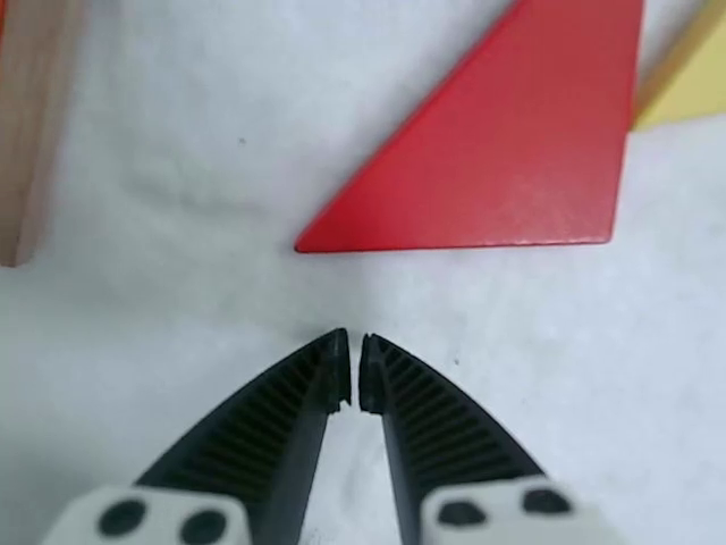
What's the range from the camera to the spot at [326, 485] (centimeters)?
Roughly 14.2 centimeters.
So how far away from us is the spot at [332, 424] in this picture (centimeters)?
13.5 centimeters or so.
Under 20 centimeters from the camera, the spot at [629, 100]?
yes
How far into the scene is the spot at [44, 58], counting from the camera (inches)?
The camera is 3.8 inches from the spot at [44, 58].
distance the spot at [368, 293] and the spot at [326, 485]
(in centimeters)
roughly 5.9 centimeters
